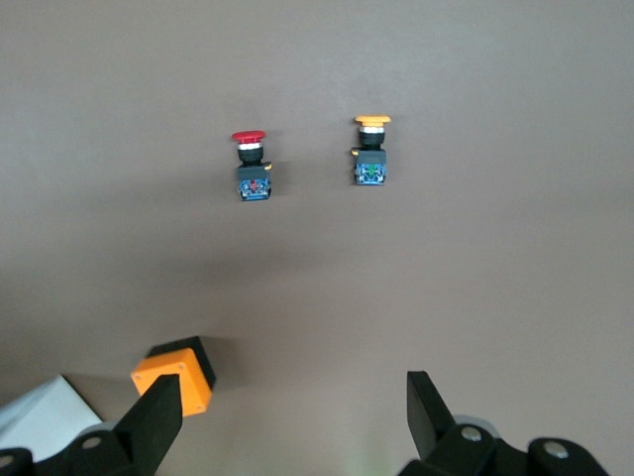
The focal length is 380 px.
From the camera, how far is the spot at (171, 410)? ~141 mm
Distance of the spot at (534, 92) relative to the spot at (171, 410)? ~485 mm
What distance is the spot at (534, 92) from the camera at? ~439 mm
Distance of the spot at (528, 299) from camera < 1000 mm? yes
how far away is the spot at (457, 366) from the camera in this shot ~550 mm
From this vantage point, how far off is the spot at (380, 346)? ~539 mm
